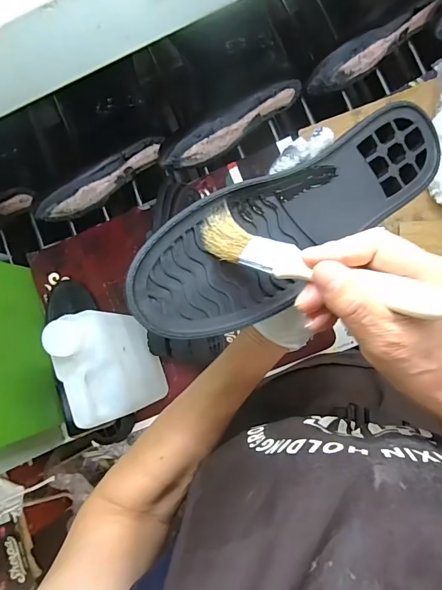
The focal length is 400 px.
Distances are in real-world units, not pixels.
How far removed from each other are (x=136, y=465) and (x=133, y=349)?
216 millimetres

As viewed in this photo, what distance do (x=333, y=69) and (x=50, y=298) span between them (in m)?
0.565

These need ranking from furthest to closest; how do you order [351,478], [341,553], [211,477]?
[211,477], [351,478], [341,553]

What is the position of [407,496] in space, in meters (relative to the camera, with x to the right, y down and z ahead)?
(0.091, 0.097, 0.182)

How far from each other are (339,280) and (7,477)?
1.145m

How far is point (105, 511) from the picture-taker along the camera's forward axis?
0.320m

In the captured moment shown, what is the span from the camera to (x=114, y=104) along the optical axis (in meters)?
0.657

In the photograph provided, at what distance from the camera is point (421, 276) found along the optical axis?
0.660ft

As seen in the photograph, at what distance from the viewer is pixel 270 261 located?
233mm

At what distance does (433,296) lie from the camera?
195mm

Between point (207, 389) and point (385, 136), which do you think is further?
point (207, 389)

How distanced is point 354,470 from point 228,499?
0.249 ft

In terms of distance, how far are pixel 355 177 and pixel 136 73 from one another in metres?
0.501

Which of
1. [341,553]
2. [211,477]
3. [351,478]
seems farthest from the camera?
[211,477]

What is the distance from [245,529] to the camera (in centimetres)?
20.1

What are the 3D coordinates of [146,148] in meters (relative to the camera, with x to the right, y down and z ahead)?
(-0.115, -0.232, 0.648)

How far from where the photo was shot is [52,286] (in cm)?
66.9

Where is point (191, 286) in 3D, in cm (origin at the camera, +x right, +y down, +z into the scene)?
(-1.7, -0.5, 25.7)

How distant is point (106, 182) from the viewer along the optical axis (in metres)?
0.664

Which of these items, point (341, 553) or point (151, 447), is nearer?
point (341, 553)

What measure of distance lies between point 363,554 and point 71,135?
0.714 m

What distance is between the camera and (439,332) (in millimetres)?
207

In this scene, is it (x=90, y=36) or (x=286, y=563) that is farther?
(x=90, y=36)
